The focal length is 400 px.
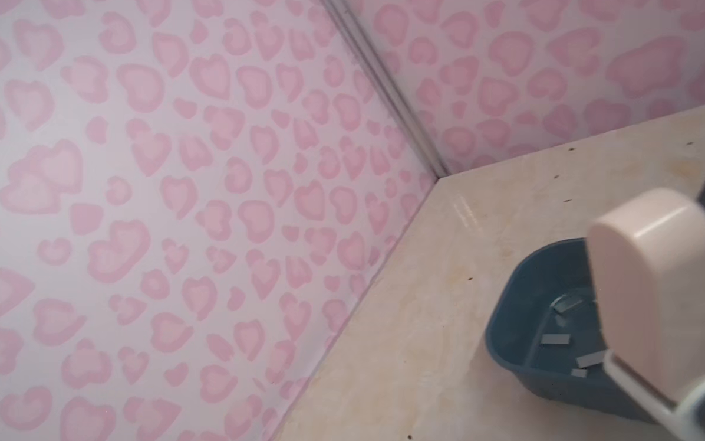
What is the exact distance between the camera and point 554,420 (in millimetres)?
400

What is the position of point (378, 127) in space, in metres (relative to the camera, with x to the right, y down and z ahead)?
(0.045, -0.179, 0.887)

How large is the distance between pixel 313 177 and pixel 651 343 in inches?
26.67

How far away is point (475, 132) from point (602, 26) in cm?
25.4

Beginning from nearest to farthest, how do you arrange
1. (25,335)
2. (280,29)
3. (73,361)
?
(25,335), (73,361), (280,29)

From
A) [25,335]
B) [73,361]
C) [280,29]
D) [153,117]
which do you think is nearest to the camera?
[25,335]

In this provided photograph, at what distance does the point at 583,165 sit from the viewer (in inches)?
26.47

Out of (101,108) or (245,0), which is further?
(245,0)

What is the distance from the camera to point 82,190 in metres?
0.519

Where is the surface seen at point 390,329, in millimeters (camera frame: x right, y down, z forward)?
(57, 165, 643)

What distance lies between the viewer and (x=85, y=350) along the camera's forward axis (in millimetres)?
486

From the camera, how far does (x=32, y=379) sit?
442mm

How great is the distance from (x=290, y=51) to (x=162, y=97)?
26.4 cm

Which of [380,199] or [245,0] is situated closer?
[245,0]

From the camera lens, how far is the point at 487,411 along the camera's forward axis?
0.442 m

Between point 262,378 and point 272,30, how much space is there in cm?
58.6

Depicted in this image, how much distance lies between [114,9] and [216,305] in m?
0.450

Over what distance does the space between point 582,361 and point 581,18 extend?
0.496 m

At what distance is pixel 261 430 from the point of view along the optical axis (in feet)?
2.054

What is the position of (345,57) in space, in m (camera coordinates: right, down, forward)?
(-0.023, -0.304, 0.853)

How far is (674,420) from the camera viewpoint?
0.125 metres

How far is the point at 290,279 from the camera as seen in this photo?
70.7 cm

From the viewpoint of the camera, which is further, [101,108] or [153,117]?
[153,117]
